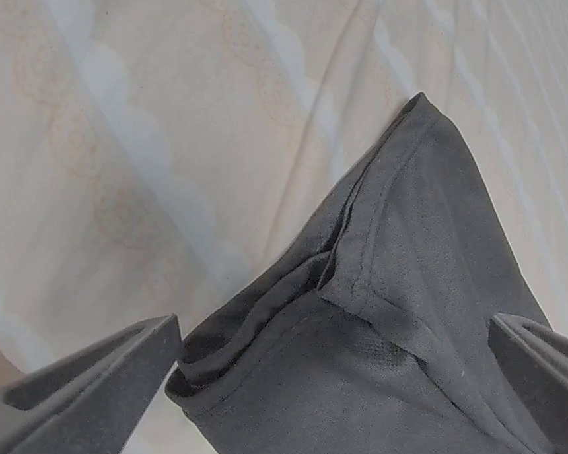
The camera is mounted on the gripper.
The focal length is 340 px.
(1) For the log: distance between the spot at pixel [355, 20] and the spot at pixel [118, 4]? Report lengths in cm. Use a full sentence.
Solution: The segment joining the spot at pixel [355, 20] and the spot at pixel [118, 4] has a length of 12.0 cm.
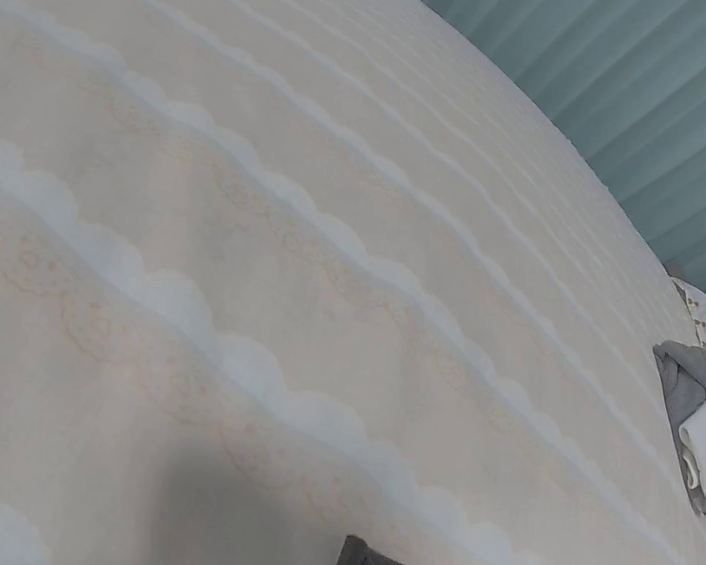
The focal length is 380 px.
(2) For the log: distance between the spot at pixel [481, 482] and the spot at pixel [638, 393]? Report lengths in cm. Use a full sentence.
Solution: The segment joining the spot at pixel [481, 482] and the spot at pixel [638, 393] has a length of 27.7 cm.
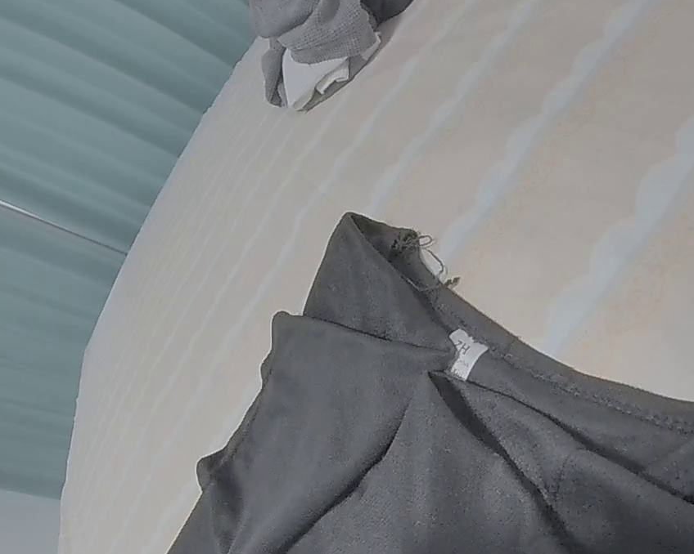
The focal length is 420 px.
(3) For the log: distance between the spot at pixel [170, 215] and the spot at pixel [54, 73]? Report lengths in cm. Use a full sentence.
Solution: The segment joining the spot at pixel [170, 215] and the spot at pixel [54, 73] has a length of 89.8 cm.
